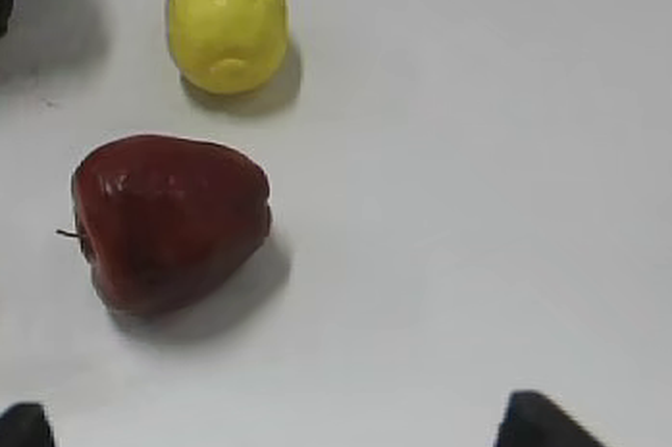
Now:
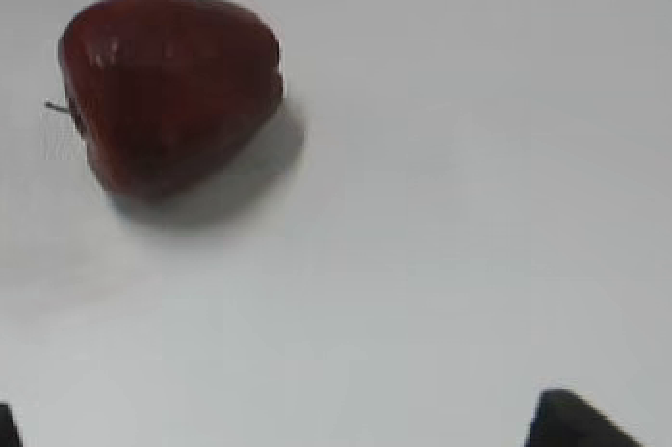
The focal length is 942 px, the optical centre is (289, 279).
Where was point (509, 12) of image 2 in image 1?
[471, 163]
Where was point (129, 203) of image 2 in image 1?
[130, 320]
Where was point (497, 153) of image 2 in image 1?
[464, 281]
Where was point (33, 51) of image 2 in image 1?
[45, 190]
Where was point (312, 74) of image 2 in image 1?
[297, 212]
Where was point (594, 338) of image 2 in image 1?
out of view
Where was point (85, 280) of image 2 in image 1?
[84, 391]
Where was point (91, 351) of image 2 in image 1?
out of view
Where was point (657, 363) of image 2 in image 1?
out of view
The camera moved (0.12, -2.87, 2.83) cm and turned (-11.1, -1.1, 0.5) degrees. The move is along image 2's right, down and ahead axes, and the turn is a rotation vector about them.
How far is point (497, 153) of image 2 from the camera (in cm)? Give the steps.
Same point in image 1: (464, 281)
Lens distortion: small
Without the rotation = (464, 281) rotated by (11.1, 1.1, -0.5) degrees = (486, 94)
Shift in y = 94 - 153 = -59 px
Pixels from centre = 94 - 279 = -185 px
Depth = (focal length * move down - pixels from centre * move ahead) / shift = (942 * (-2.87) - (-185) * 2.83) / (-59) = (-2703.54 - (-523.55)) / (-59) = -2179.99 / (-59) = 36.9 cm
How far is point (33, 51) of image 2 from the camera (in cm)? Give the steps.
Same point in image 1: (45, 190)
Lens distortion: small
Without the rotation = (45, 190) rotated by (11.1, 1.1, -0.5) degrees = (54, 3)
Shift in y = 3 - 51 = -48 px
Pixels from centre = 3 - 279 = -276 px
Depth = (focal length * move down - pixels from centre * move ahead) / shift = (942 * (-2.87) - (-276) * 2.83) / (-48) = (-2703.54 - (-781.08)) / (-48) = -1922.46 / (-48) = 40.1 cm
